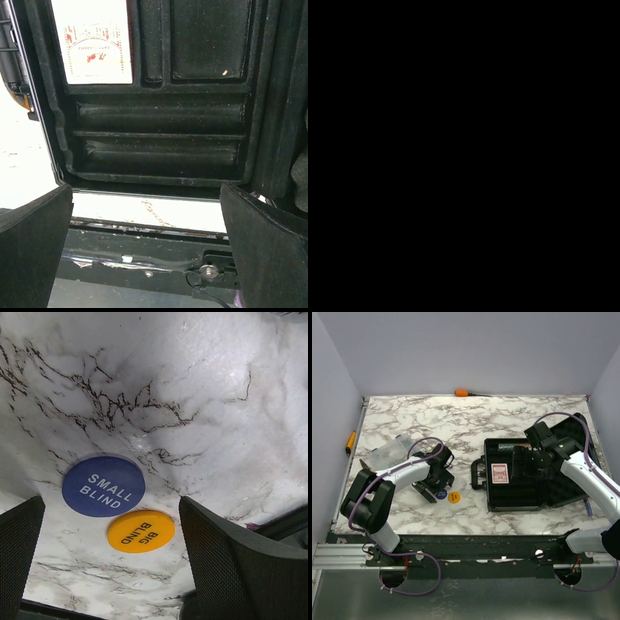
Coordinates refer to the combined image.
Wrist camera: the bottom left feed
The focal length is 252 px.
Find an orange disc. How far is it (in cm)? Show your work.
Pixel: (140, 531)
Edges: (107, 531), (174, 531)
Size in pixels = 174 - 107 = 67 px
True size ~ 4.9 cm
Depth = focal length * true size / size in pixels = 252 * 4.9 / 67 = 18.4 cm
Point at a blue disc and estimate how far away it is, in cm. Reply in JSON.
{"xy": [103, 486], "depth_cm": 14.3}
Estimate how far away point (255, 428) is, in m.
0.130
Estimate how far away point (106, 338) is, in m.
0.094
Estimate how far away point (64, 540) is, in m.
0.181
